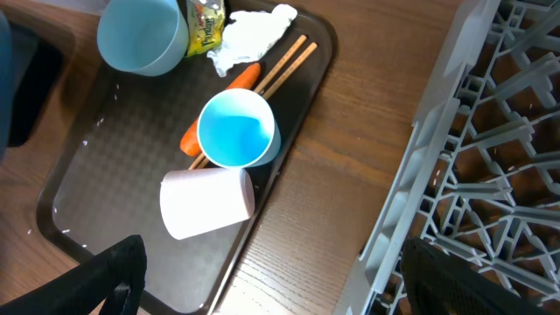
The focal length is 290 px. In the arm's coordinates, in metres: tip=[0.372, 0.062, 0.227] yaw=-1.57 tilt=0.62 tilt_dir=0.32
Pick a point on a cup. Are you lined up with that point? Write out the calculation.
Cup: pixel (238, 132)
Going straight down, the gripper lands at: (323, 217)
Error right in the picture ≈ -0.094 m
Error up in the picture ≈ 0.097 m
Picture right, in the arm's axes = (cos(yaw), sin(yaw)) = (cos(-1.57), sin(-1.57)) = (0.001, -1.000)
Picture up, in the arm's axes = (-sin(yaw), cos(yaw)) = (1.000, 0.001)
Move = error right × picture right + error up × picture up = -0.094 × (0.001, -1.000) + 0.097 × (1.000, 0.001) = (0.097, 0.094) m
Goal = tip + move = (0.372, 0.062) + (0.097, 0.094) = (0.469, 0.156) m
Length of the move = √(0.097² + 0.094²) = 0.135 m
Lined up (within 0.02 m)? 0.135 ≥ 0.02, so no
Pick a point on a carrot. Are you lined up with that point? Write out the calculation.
Carrot: pixel (243, 82)
Going straight down, the gripper lands at: (323, 217)
Error right in the picture ≈ -0.090 m
Error up in the picture ≈ 0.158 m
Picture right, in the arm's axes = (cos(yaw), sin(yaw)) = (cos(-1.57), sin(-1.57)) = (0.001, -1.000)
Picture up, in the arm's axes = (-sin(yaw), cos(yaw)) = (1.000, 0.001)
Move = error right × picture right + error up × picture up = -0.090 × (0.001, -1.000) + 0.158 × (1.000, 0.001) = (0.158, 0.090) m
Goal = tip + move = (0.372, 0.062) + (0.158, 0.090) = (0.530, 0.152) m
Length of the move = √(0.158² + 0.090²) = 0.182 m
Lined up (within 0.02 m)? 0.182 ≥ 0.02, so no
